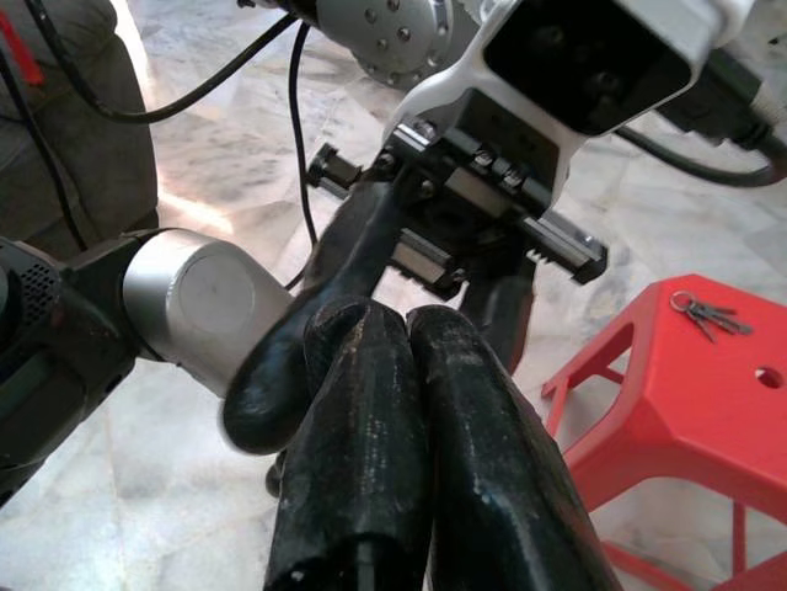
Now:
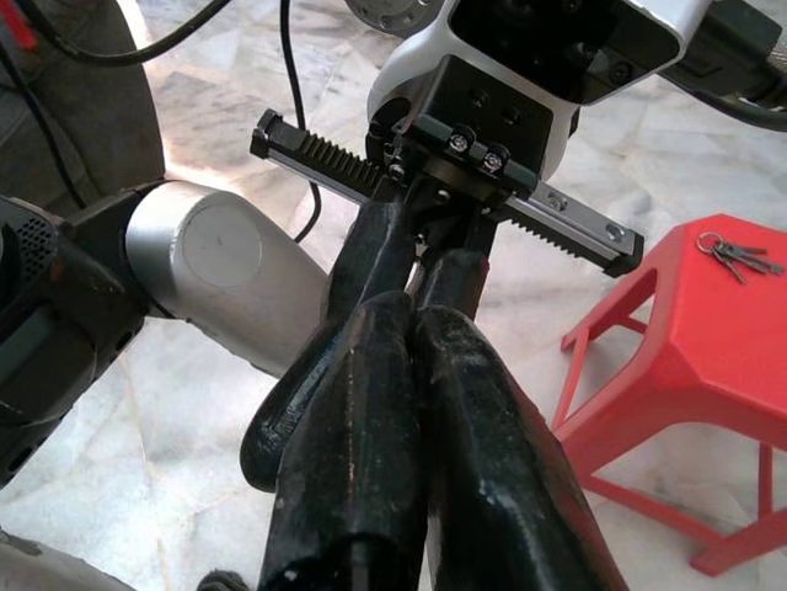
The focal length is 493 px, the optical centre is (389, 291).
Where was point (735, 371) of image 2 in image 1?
[707, 428]
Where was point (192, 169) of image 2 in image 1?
[184, 201]
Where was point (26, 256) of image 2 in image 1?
[28, 302]
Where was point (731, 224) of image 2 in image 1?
[702, 284]
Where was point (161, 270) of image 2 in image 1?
[156, 315]
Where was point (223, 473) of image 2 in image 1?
[196, 513]
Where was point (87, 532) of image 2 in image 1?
[48, 573]
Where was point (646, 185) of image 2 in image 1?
[626, 237]
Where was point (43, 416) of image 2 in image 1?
[28, 460]
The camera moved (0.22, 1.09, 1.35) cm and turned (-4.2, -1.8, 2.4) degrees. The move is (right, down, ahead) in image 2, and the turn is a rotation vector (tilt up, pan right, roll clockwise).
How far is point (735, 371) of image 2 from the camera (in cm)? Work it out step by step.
Same point in image 1: (707, 428)
Lens distortion: small
With the camera's turn undone = (707, 428) rotated by (4.2, 1.8, -2.4) degrees = (729, 379)
Parallax in y = 379 - 371 = 8 px, too small to triangulate
Depth ~ 49.1 cm
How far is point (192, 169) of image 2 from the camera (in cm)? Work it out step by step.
Same point in image 1: (184, 201)
Lens distortion: small
With the camera's turn undone = (184, 201) rotated by (4.2, 1.8, -2.4) degrees = (195, 173)
Parallax in y = 173 - 169 = 4 px, too small to triangulate
Depth ~ 123.3 cm
